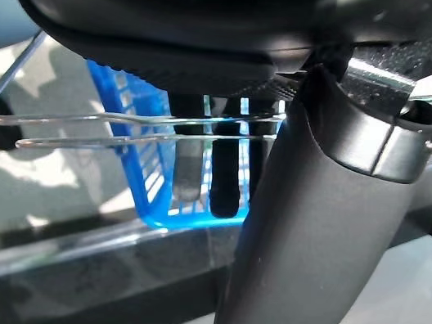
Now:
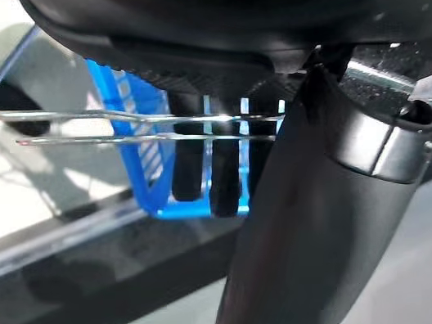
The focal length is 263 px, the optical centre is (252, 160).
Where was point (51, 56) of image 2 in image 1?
[54, 77]
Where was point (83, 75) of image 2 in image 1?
[79, 100]
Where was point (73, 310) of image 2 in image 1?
out of view
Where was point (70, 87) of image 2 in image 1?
[63, 108]
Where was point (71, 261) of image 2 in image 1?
[7, 282]
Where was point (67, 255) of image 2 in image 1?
[5, 275]
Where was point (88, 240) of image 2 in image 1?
[34, 262]
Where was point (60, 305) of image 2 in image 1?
out of view
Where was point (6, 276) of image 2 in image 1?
out of view
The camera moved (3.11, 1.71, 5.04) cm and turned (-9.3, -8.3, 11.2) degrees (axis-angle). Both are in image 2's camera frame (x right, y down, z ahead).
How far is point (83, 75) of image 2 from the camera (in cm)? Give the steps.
Match in image 1: (79, 100)
Lens distortion: small
Corrected for the turn = (79, 100) rotated by (9.3, 8.3, -11.2) degrees = (112, 91)
Shift in x = 112 − 83 = 29 px
Pixels from centre = 112 − 252 = -140 px
Depth = (focal length × move right − pixels from centre × move ahead) ÷ shift = (263 × 3.11 − (-140) × 5.04) ÷ 29 = (817.93 − (-705.6)) ÷ 29 = 1523.53 ÷ 29 = 52.5 cm
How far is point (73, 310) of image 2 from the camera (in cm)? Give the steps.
Match in image 1: out of view, so can't triangulate
Estimated depth ≈ 60.4 cm
